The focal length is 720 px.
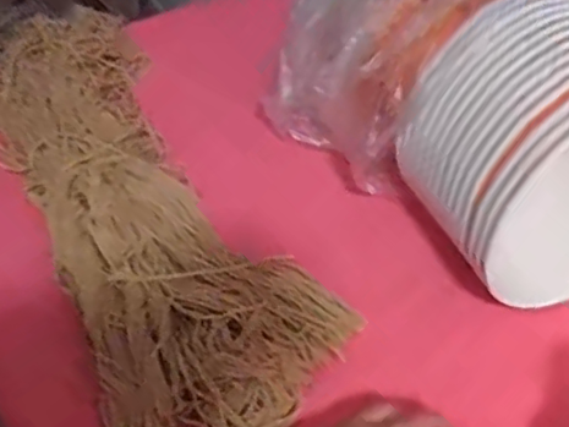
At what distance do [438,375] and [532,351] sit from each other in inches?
2.59

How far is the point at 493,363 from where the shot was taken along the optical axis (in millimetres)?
438

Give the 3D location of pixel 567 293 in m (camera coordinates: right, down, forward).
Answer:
(0.188, 0.053, 0.466)

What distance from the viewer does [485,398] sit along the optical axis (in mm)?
424

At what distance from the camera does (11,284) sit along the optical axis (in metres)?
0.626

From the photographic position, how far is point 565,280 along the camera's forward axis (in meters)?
0.464

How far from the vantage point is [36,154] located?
536mm

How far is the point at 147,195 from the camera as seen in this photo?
0.496 m

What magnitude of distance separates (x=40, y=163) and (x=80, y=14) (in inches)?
6.00

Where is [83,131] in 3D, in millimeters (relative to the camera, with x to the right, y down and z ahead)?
(-136, -55, 507)

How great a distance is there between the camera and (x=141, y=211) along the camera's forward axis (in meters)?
0.491

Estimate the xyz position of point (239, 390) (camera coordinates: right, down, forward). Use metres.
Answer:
(-0.024, 0.096, 0.390)

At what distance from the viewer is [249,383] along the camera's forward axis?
38.8 cm

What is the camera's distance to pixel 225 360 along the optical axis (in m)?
0.400

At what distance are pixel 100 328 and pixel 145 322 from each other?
0.027 meters

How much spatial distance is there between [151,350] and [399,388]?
5.74 inches

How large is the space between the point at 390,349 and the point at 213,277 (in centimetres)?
11.7

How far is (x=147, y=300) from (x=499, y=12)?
26.5 cm
